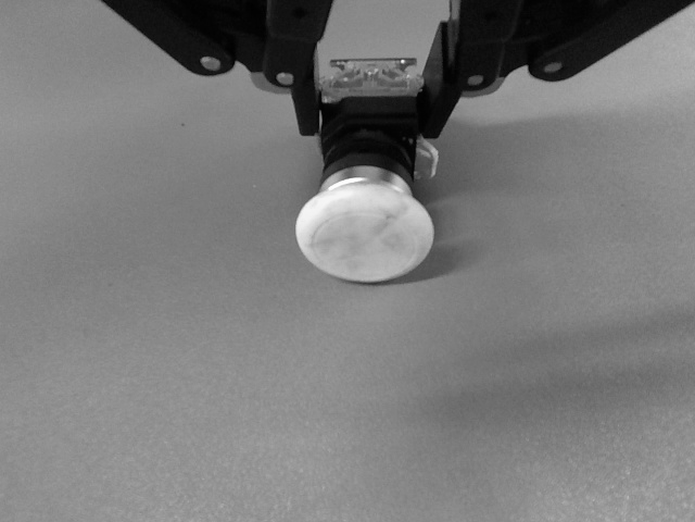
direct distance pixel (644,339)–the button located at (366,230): 8.1 centimeters.
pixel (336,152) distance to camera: 13.0 centimeters.
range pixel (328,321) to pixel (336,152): 5.2 centimeters.
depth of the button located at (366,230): 11.5 centimeters.
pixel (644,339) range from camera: 11.3 centimeters.
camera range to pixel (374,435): 10.7 centimeters.
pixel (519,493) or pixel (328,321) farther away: Pixel (328,321).
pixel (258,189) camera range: 16.2 centimeters.
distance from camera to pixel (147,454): 11.1 centimeters.
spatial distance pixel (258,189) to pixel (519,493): 12.7 centimeters.
